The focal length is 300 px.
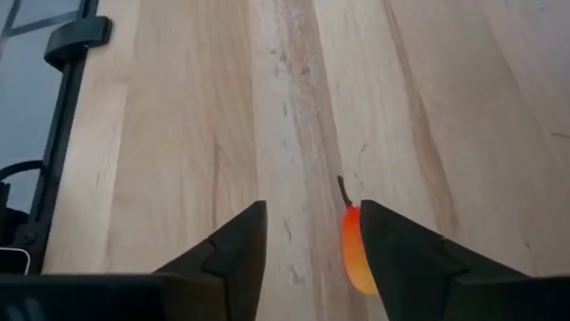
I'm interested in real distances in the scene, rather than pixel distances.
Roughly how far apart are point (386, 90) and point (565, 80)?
0.272 feet

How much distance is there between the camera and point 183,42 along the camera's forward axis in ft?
0.71

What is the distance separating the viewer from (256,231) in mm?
81

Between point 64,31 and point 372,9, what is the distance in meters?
0.24

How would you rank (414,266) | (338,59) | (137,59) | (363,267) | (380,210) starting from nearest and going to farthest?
(414,266) < (380,210) < (363,267) < (338,59) < (137,59)

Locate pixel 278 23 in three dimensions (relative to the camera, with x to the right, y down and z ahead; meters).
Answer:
(-0.004, -0.091, 0.201)

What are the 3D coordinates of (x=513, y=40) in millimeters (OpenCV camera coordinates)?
(121, -64, 159)

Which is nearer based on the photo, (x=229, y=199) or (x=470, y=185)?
(x=470, y=185)

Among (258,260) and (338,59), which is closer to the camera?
(258,260)

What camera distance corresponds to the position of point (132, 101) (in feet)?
0.68

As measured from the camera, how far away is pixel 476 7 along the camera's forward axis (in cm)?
17.1

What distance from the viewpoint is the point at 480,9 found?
0.17 m

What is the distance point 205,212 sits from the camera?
6.41 inches

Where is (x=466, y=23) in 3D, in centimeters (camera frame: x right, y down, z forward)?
(10.3, -7.7, 16.9)

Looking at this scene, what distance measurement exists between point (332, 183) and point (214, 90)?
98 millimetres

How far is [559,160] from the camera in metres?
0.13

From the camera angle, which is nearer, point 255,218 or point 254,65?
point 255,218

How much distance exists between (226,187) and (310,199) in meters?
0.05

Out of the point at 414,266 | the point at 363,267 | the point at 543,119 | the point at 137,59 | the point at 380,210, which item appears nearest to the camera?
the point at 414,266

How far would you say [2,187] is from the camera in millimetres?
179

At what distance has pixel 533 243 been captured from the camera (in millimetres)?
123

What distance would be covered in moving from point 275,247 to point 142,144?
4.34 inches

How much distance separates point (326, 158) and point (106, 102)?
0.16m
